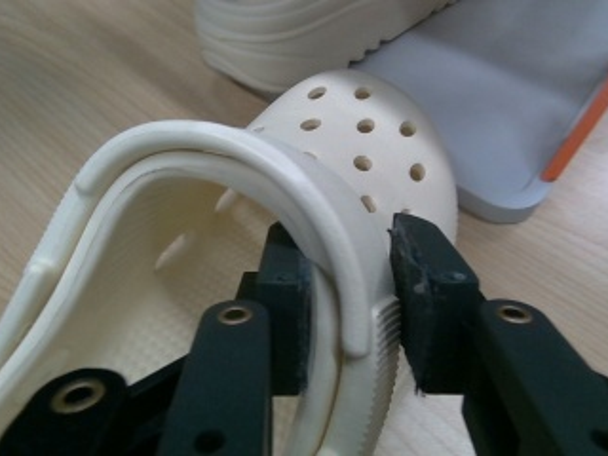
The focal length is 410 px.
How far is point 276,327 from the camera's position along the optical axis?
76 mm

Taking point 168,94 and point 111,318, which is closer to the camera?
point 111,318

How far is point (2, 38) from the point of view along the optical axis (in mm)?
309

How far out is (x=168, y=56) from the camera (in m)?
0.290

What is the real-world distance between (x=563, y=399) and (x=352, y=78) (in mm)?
162

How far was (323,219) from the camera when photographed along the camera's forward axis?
8.4 centimetres

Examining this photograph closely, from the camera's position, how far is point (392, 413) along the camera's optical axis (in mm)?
158

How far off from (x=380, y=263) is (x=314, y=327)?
0.070 ft

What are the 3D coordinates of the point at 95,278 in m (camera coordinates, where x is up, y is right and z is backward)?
(-0.013, -0.055, -0.111)

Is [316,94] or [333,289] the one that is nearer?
[333,289]

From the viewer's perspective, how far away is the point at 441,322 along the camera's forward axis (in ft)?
0.244

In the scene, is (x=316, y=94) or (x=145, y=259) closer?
(x=145, y=259)

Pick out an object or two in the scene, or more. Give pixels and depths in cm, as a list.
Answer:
- clog [200, 219]: 15.7 cm

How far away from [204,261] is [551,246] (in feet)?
0.532

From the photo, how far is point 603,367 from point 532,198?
79 millimetres

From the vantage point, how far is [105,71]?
0.929 feet

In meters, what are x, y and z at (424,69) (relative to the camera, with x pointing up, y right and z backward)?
(0.100, 0.076, -0.258)

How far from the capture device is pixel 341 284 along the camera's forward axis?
83mm
